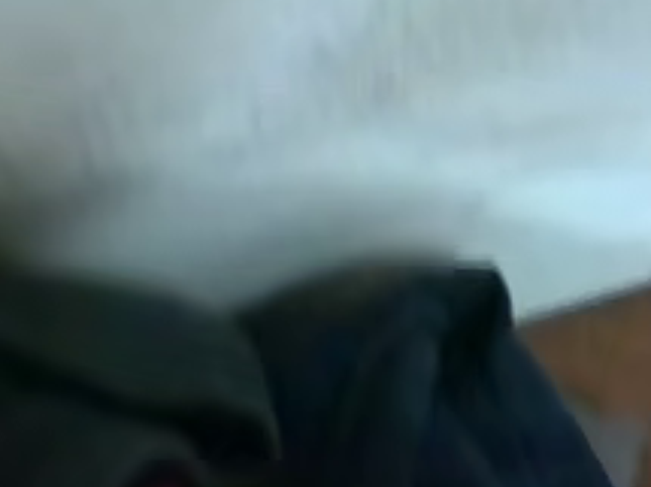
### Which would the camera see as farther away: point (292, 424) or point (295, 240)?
That's point (295, 240).

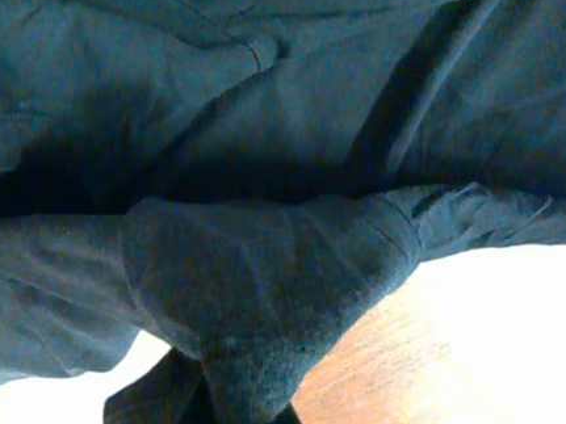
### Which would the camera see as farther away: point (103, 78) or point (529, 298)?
That's point (529, 298).

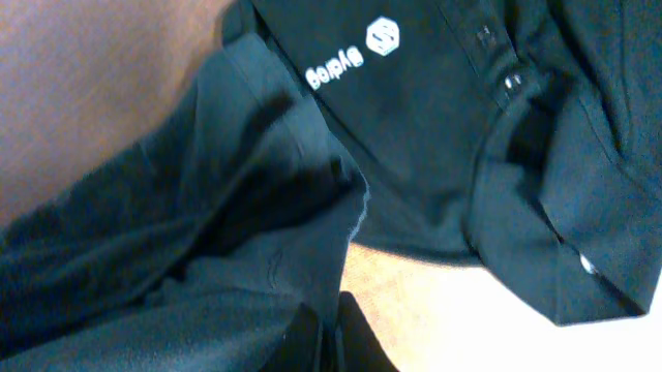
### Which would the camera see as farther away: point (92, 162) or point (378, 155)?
That's point (92, 162).

